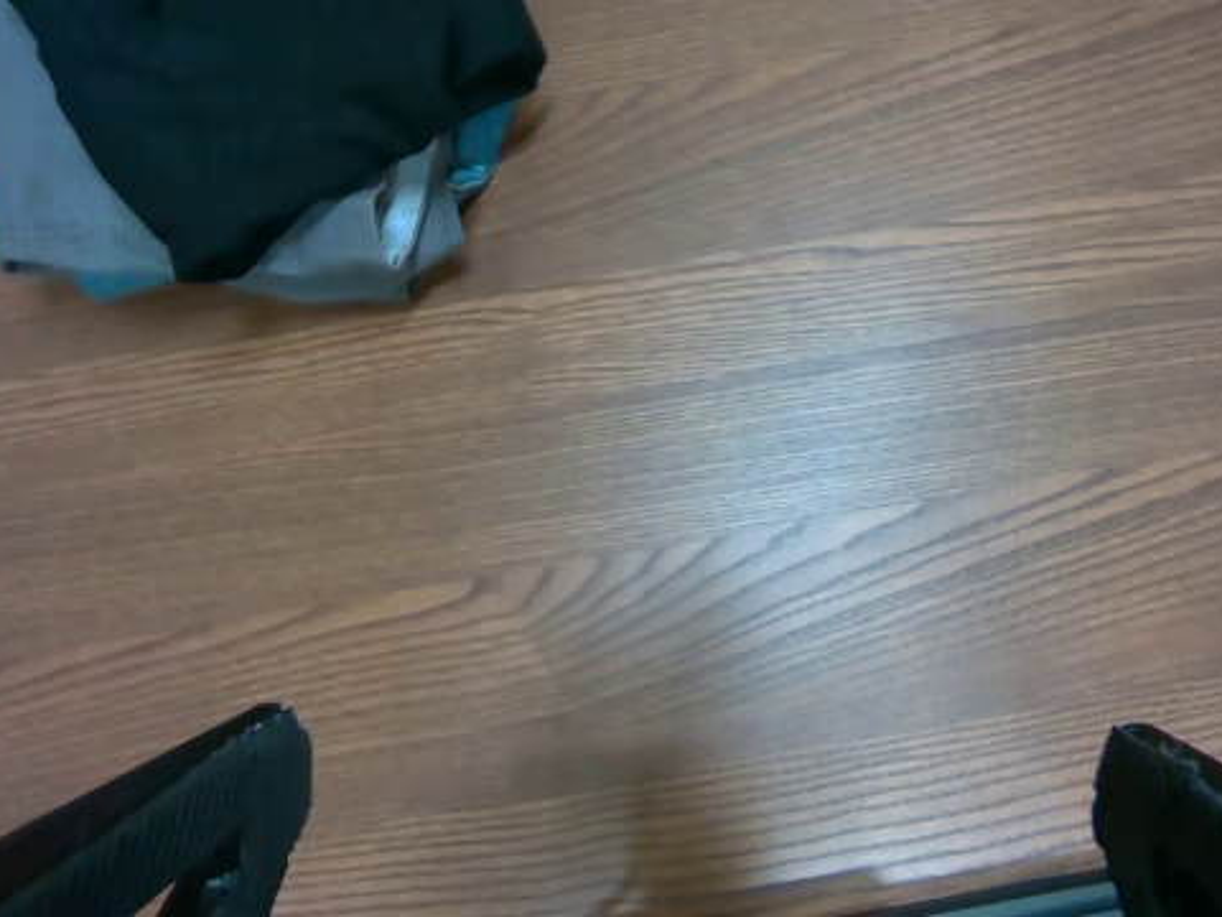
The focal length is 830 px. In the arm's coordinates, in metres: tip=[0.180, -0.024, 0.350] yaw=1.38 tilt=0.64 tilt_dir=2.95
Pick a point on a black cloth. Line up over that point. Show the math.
Black cloth: at (250, 103)
Going straight down, the gripper lands at: (699, 643)
Gap right in the image: about -0.211 m
Gap up in the image: about 0.244 m
Image right, in the arm's axes = (cos(yaw), sin(yaw)) = (cos(1.38), sin(1.38)) = (0.190, 0.982)
Image up, in the arm's axes = (-sin(yaw), cos(yaw)) = (-0.982, 0.190)
Move = gap right * image right + gap up * image up = -0.211 * (0.190, 0.982) + 0.244 * (-0.982, 0.190) = (-0.280, -0.161) m
New position = tip + move = (0.180, -0.024) + (-0.280, -0.161) = (-0.100, -0.185) m
Distance to move = sqrt((-0.280)^2 + (-0.161)^2) = 0.323 m
Lined up before moving (within 0.02 m)? 0.323 >= 0.02, so no
